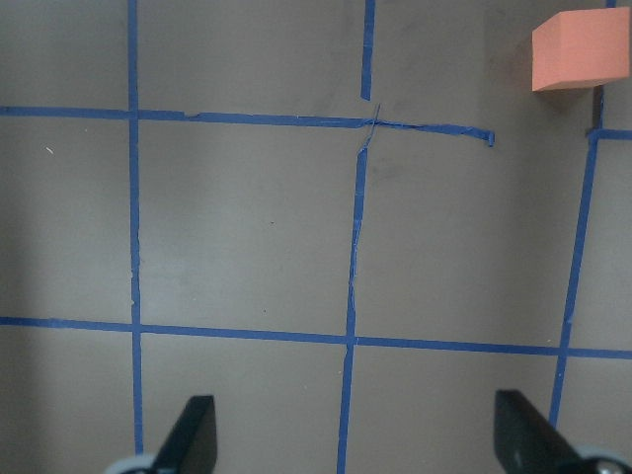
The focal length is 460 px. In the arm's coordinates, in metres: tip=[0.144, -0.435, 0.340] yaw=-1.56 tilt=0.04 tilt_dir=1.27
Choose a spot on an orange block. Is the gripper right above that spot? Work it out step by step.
Orange block: pixel (580, 44)
Where the gripper would land: (341, 258)
Error right in the picture ≈ 0.213 m
Error up in the picture ≈ 0.199 m
Picture right, in the arm's axes = (cos(yaw), sin(yaw)) = (cos(-1.56), sin(-1.56)) = (0.011, -1.000)
Picture up, in the arm's axes = (-sin(yaw), cos(yaw)) = (1.000, 0.011)
Move = error right * picture right + error up * picture up = 0.213 * (0.011, -1.000) + 0.199 * (1.000, 0.011) = (0.201, -0.211) m
Goal = tip + move = (0.144, -0.435) + (0.201, -0.211) = (0.345, -0.646) m
Length of the move = sqrt(0.201^2 + (-0.211)^2) = 0.291 m
Lined up (within 0.02 m)? 0.291 >= 0.02, so no
